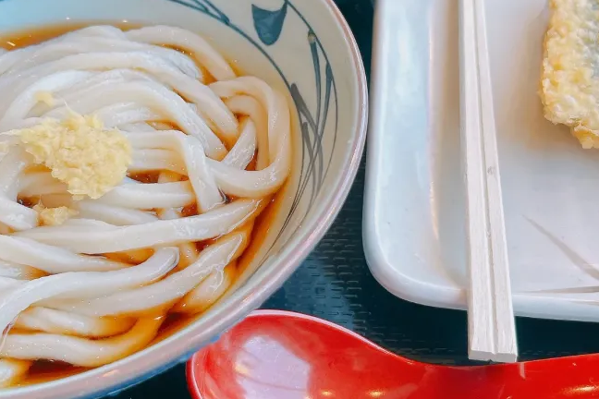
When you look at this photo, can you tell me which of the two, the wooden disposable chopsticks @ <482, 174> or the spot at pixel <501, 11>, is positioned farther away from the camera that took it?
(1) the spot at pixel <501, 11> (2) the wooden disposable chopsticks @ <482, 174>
1
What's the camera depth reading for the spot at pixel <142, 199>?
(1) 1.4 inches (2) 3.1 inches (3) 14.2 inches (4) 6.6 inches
3
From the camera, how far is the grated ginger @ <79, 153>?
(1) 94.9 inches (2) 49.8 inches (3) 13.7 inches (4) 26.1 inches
3
